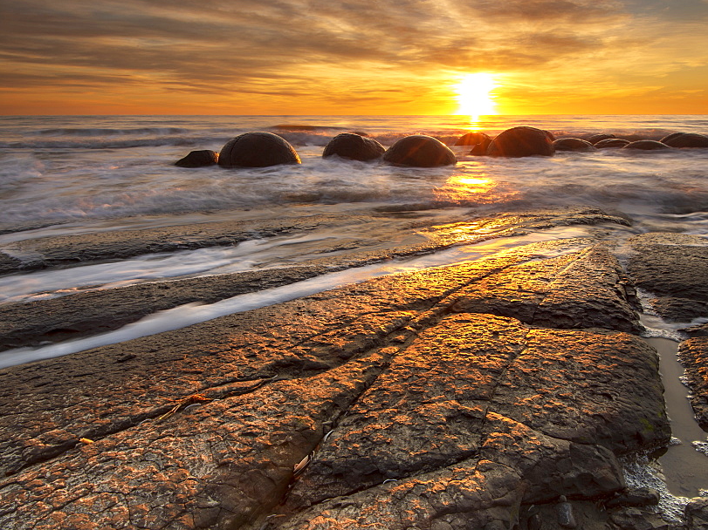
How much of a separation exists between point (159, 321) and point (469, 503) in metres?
1.98

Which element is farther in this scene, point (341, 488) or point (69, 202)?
point (69, 202)

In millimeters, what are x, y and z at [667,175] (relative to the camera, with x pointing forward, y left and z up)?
(9221, -6588, 1879)

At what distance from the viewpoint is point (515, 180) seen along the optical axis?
29.5 feet

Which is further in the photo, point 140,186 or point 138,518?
point 140,186

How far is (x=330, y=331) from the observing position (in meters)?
2.17

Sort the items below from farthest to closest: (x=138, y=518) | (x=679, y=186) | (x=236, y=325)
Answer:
(x=679, y=186), (x=236, y=325), (x=138, y=518)

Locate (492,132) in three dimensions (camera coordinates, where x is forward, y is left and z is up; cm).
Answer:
(3294, -1020, 974)

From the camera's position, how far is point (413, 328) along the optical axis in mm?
2208

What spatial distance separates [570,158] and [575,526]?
1413 cm

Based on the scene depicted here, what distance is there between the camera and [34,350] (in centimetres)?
232

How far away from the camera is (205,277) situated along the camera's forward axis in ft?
10.7

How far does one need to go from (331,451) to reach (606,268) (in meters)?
2.49

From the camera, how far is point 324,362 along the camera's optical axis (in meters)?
1.91

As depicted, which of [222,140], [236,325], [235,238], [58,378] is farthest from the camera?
[222,140]

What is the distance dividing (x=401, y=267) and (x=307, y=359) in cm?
159

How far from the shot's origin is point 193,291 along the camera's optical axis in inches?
117

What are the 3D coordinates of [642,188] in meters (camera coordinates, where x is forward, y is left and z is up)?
(7.81, -5.13, 1.35)

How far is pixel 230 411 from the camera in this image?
157cm

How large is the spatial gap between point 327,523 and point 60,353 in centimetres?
175

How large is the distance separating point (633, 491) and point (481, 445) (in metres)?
0.46

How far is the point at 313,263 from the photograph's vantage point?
355cm

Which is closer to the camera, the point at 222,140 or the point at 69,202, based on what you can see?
the point at 69,202
